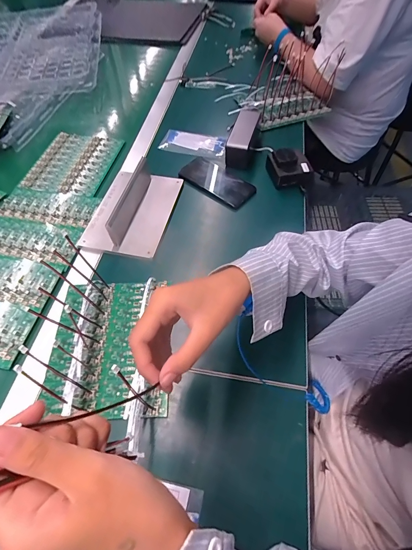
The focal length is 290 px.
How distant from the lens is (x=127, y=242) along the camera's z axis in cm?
50.3

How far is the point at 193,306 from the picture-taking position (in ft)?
0.79

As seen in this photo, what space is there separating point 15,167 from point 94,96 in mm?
980

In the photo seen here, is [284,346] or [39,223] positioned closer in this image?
[284,346]

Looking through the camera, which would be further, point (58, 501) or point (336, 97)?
point (336, 97)

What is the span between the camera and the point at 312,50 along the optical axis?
707 millimetres

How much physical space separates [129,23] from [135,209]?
1.06 m

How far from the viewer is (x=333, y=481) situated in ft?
1.37

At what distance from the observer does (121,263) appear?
503 mm

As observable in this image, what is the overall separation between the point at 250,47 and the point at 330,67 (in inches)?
12.17

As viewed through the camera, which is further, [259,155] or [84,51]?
[84,51]

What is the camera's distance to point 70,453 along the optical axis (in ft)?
0.50

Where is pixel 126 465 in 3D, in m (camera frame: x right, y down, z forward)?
(-0.044, 0.106, 0.163)

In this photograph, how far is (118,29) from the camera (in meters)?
1.19

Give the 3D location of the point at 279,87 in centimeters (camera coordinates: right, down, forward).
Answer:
(18.2, -46.2, 72.7)

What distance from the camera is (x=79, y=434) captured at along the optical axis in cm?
17.5

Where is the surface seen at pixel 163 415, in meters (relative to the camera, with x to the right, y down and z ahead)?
(-0.053, 0.178, 0.372)

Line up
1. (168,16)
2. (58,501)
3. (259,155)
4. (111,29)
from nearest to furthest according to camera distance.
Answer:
(58,501), (259,155), (168,16), (111,29)

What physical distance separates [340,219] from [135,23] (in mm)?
1069

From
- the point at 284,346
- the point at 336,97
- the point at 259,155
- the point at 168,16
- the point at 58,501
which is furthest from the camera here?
the point at 168,16

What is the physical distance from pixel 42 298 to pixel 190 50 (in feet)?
2.81

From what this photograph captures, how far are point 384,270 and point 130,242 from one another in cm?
37.5

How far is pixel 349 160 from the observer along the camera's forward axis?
98.4 centimetres
